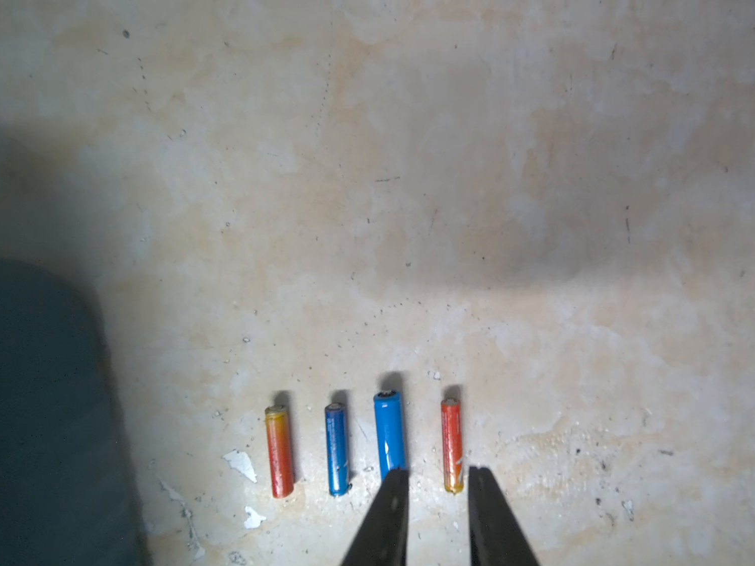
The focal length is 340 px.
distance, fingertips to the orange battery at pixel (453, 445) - 7.9cm.
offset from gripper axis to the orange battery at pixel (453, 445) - Right by 1.5cm; down by 5.0cm.
